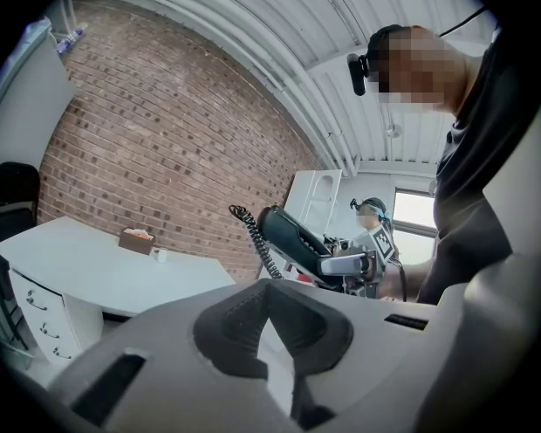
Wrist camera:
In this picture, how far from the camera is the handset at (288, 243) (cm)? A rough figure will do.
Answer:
20 cm.
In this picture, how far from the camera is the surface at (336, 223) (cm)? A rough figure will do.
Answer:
225 cm.
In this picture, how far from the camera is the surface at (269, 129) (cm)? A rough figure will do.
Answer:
125 cm.
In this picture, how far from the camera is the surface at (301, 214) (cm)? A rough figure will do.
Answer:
132 cm.
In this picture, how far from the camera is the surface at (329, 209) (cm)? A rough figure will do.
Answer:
120 cm.
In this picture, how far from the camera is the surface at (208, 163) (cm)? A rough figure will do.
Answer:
93 cm.
